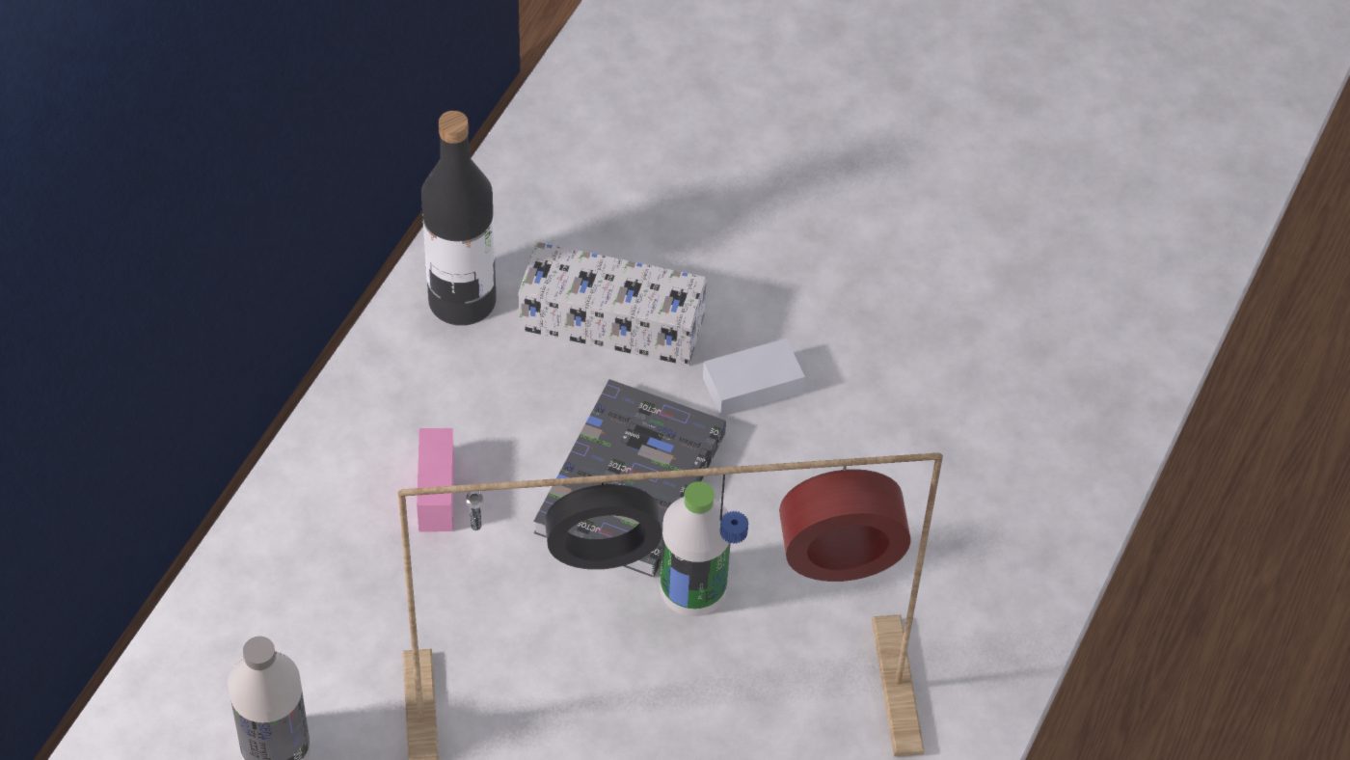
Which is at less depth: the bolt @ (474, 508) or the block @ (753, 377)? bolt
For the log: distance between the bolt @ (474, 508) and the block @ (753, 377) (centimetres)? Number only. 63
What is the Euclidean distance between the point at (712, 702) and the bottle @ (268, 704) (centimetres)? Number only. 46
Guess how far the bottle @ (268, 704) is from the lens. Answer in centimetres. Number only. 276
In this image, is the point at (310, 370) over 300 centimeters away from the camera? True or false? true
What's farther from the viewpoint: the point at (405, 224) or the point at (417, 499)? point at (405, 224)
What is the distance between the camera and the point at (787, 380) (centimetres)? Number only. 314
